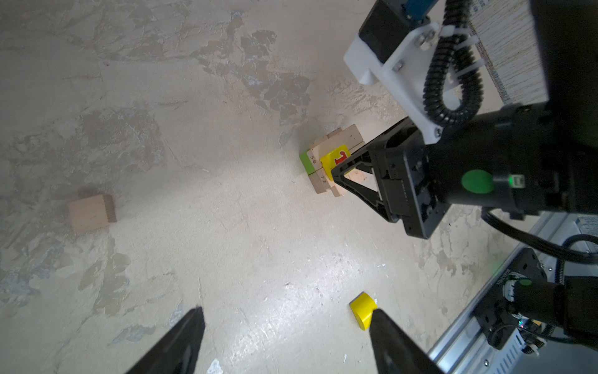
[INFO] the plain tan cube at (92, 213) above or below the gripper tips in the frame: above
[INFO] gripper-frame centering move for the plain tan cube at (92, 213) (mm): 194 to the left and 35 down
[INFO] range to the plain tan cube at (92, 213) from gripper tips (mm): 228
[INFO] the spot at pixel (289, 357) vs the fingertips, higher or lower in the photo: lower
